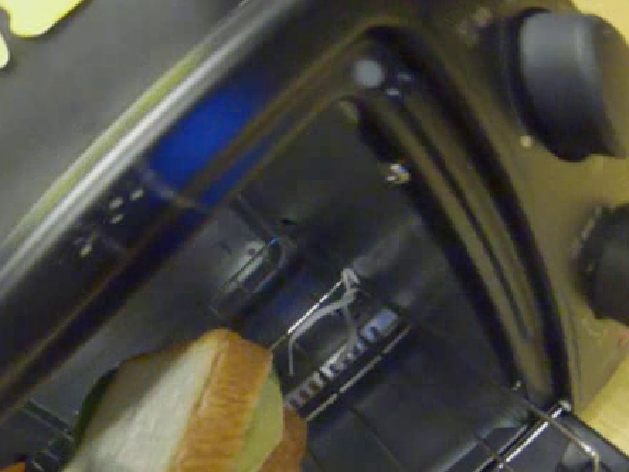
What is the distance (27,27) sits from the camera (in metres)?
0.42

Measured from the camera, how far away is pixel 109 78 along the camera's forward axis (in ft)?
1.49

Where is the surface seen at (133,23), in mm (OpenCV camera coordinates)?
(-177, -289, 457)

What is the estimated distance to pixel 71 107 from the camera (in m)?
0.44

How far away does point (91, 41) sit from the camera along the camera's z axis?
44.3 cm

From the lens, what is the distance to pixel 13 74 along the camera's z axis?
0.42m

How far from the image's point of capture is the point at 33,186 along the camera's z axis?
43.2 cm

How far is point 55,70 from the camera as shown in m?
0.43

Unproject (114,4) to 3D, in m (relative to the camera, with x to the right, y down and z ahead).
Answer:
(-0.197, -0.322, 0.448)

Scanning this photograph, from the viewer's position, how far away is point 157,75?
469mm

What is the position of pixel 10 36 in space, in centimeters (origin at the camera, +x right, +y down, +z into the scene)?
(-31.5, -28.8, 41.1)

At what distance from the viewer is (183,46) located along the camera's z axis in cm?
47.7
